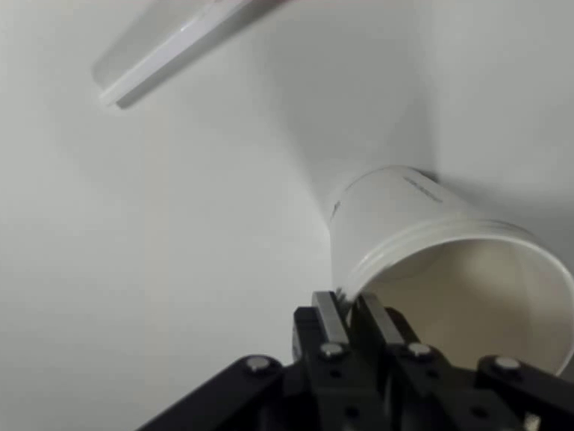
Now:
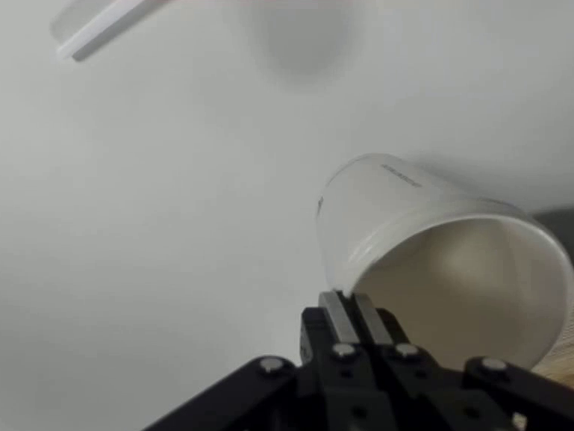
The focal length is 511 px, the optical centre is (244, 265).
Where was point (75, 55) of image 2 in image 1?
[119, 102]
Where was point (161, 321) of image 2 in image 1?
hidden
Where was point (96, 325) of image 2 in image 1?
[138, 395]
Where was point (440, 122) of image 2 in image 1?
[560, 175]
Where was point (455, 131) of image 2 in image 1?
out of view
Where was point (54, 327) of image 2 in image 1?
[92, 395]
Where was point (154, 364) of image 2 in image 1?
out of view
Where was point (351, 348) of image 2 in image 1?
on the gripper
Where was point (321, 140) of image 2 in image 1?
hidden
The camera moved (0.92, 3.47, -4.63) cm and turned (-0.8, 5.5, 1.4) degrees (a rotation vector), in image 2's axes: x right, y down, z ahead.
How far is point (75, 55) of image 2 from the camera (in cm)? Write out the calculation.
In image 1: (119, 102)
Lens distortion: small
Without the rotation = (119, 102) rotated by (0.8, -5.5, -1.4) degrees = (61, 93)
Parallax in y = 93 − 55 = 38 px
Pixels from centre = 93 − 265 = -172 px
Depth = (focal length × move down − pixels from centre × move ahead) / parallax = (511 × 3.47 − (-172) × (-4.63)) / 38 = (1773.17 − 796.36) / 38 = 976.81 / 38 = 25.7 cm
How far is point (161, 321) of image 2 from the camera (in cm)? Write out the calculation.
In image 1: hidden, so can't triangulate
Depth by eye ≈ 35.0 cm
